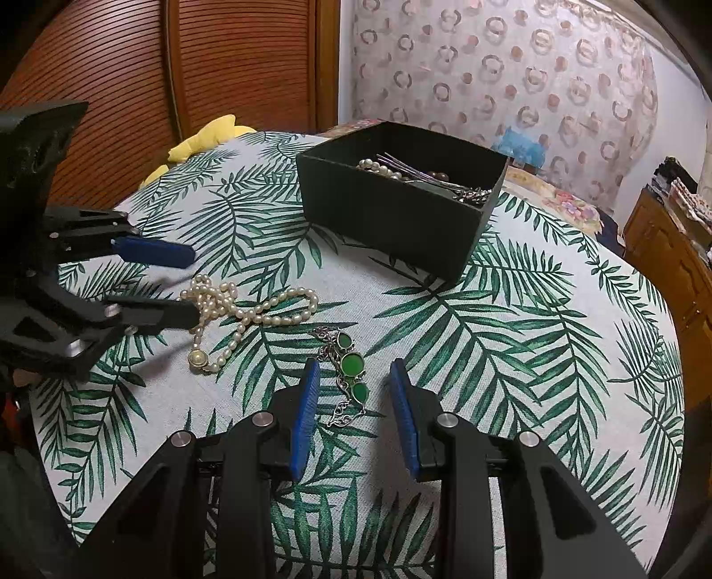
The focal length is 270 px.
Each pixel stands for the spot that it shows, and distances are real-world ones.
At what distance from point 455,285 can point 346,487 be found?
13.2 cm

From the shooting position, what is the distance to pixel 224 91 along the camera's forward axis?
2.337ft

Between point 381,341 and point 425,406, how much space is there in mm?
58

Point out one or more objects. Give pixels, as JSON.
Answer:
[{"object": "green-stone bracelet", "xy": [349, 370]}]

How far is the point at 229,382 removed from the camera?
12.6cm

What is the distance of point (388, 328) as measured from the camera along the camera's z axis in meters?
0.15

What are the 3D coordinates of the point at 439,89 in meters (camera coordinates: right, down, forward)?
(0.609, -1.508, 1.457)

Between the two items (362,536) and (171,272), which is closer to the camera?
(362,536)

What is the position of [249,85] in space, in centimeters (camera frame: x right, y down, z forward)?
(-41.8, -85.4, 78.1)

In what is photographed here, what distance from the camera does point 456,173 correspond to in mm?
220

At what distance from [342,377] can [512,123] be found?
6.788ft

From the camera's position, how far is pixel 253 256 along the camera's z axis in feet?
0.60

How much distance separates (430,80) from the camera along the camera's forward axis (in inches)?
56.75

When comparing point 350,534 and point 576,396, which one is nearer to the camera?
point 350,534

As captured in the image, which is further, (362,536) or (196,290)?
(196,290)

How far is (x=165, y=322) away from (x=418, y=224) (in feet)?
0.49

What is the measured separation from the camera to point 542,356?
0.13 meters

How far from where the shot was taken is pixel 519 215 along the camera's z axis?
0.748 ft
